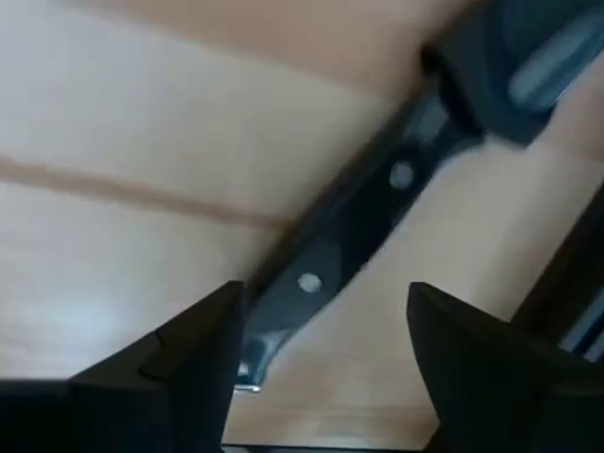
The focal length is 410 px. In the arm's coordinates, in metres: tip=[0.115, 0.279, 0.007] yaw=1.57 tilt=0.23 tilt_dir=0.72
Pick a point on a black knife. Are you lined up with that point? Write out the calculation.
Black knife: at (357, 246)
Spot straight below the gripper: (323, 283)
Error right in the picture ~ 0.009 m
Error up in the picture ~ 0.011 m
Picture right, in the arm's axes = (cos(yaw), sin(yaw)) = (cos(1.57), sin(1.57)) = (0.001, 1.000)
Picture up, in the arm's axes = (-sin(yaw), cos(yaw)) = (-1.000, 0.001)
Move = error right * picture right + error up * picture up = 0.009 * (0.001, 1.000) + 0.011 * (-1.000, 0.001) = (-0.011, 0.009) m
New position = tip + move = (0.115, 0.279) + (-0.011, 0.009) = (0.104, 0.288) m
Distance to move = sqrt((-0.011)**2 + 0.009**2) = 0.014 m
Lined up (within 0.02 m)? 0.014 < 0.02, so yes
